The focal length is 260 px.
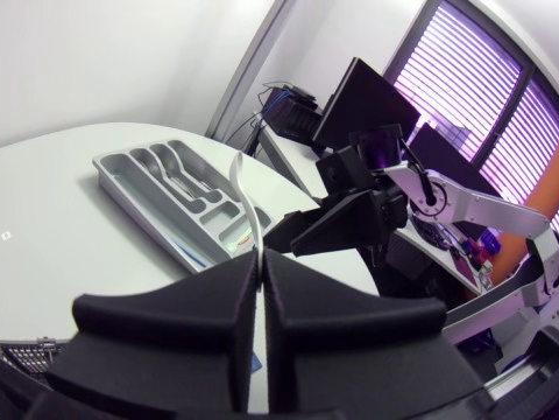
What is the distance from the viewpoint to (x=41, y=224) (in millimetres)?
317

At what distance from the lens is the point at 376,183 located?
294 mm

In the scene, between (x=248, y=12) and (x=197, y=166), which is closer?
(x=197, y=166)

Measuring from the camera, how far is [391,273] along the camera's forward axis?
7.245 feet

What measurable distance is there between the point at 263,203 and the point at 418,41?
2023mm

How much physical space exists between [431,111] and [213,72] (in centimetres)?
185.3

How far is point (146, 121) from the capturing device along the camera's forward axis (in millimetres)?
845

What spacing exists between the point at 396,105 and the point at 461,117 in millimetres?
1203

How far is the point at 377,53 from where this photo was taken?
1.72 meters

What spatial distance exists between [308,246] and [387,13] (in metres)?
2.23

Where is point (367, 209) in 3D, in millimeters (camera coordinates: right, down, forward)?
(75, 0, 218)

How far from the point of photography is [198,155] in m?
0.66

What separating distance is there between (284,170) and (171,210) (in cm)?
72.7

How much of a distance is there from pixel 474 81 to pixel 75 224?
2.72 m

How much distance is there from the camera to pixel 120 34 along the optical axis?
0.49 meters

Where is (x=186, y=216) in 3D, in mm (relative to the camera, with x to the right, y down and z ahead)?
(-178, 14, 488)

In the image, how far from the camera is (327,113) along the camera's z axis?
1123 millimetres

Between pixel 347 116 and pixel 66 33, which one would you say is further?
pixel 347 116

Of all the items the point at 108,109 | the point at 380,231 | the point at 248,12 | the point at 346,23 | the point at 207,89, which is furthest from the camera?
the point at 346,23

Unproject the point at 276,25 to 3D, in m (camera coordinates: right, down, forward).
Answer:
(0.001, -0.598, 0.708)

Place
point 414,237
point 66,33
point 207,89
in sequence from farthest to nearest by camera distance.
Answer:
point 414,237 → point 207,89 → point 66,33

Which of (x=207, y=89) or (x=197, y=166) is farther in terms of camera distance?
(x=207, y=89)

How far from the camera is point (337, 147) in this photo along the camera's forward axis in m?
1.25
